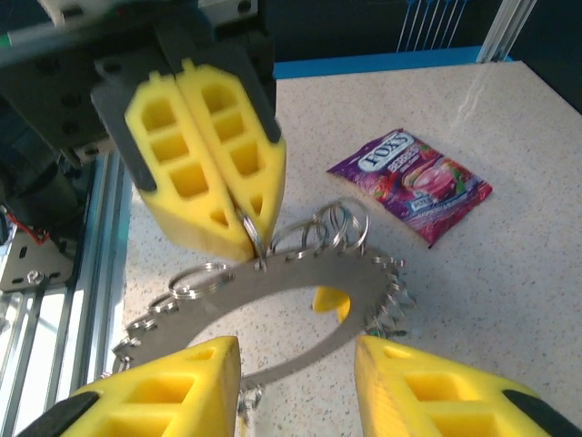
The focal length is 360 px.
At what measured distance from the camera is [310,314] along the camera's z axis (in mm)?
357

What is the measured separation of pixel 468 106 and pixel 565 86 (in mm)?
187

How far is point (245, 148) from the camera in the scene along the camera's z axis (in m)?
0.119

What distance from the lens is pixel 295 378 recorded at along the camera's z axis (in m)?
0.320

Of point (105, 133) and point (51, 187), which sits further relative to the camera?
point (51, 187)

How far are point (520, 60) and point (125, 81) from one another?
80.2 cm

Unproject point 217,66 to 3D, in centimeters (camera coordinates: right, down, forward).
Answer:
(-2.6, -5.3, 12.2)

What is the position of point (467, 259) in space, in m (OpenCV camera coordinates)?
(0.200, 0.043, 0.403)

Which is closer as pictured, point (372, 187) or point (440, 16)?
point (372, 187)

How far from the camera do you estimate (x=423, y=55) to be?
0.694 m

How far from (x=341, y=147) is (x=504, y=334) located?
0.304 metres

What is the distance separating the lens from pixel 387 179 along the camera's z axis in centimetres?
43.7

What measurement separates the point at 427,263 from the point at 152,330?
1.119ft

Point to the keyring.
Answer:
[291, 276]

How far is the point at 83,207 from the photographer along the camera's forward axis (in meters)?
0.416

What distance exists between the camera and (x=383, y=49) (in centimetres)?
69.1

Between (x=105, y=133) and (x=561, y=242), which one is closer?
(x=105, y=133)

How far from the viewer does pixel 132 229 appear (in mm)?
411

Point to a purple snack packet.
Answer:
[409, 182]
